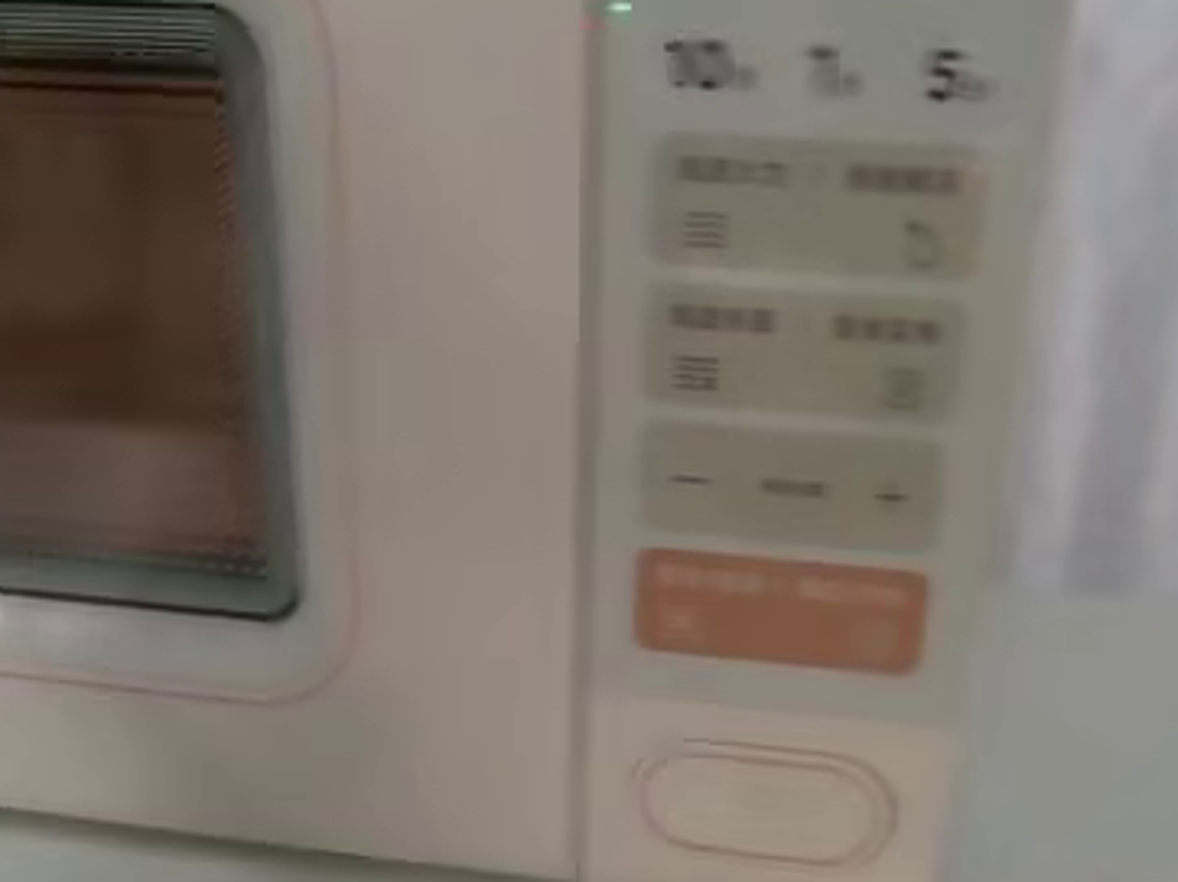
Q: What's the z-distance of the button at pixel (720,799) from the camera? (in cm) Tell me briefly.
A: Looks like 28.0 cm.
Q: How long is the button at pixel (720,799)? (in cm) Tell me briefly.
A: around 5.3 cm
